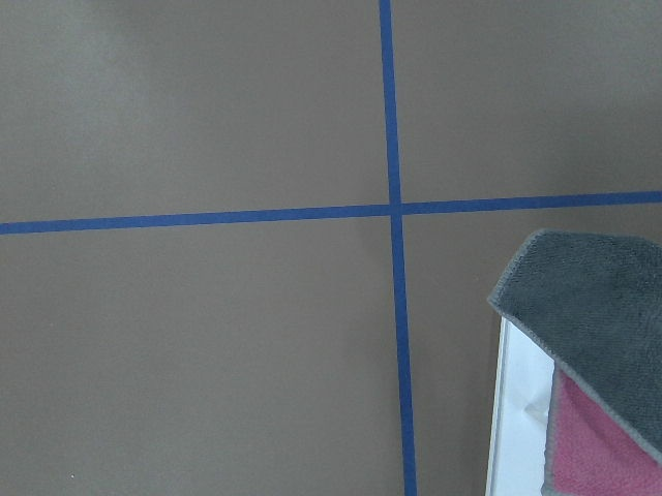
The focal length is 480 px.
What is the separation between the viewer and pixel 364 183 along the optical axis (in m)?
0.422

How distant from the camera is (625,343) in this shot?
26.0 cm

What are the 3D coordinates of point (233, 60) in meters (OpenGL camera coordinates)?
(-0.090, 0.174, -0.439)

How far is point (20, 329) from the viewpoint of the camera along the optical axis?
43.2cm

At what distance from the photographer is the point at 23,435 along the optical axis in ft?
1.393

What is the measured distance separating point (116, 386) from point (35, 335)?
8.9 cm

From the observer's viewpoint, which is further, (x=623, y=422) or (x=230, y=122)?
(x=230, y=122)

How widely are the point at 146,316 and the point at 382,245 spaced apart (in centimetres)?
21.7

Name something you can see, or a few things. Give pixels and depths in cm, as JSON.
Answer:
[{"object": "pink cloth", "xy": [600, 455], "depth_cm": 25.9}]

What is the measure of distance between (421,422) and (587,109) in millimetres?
304

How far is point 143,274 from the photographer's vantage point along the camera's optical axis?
16.87 inches

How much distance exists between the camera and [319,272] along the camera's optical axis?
1.373ft

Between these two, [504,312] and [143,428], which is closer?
[504,312]

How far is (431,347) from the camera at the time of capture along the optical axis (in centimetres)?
40.7

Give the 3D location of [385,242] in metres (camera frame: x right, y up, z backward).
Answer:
(0.047, 0.007, -0.417)

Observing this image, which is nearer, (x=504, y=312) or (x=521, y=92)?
(x=504, y=312)

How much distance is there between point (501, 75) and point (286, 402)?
0.340 m

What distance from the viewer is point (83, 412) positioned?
42.3 cm
